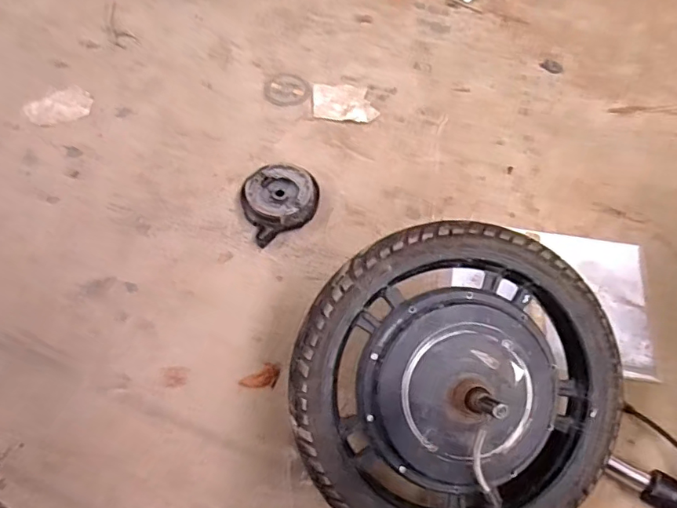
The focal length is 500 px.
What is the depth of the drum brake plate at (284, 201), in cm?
80.1
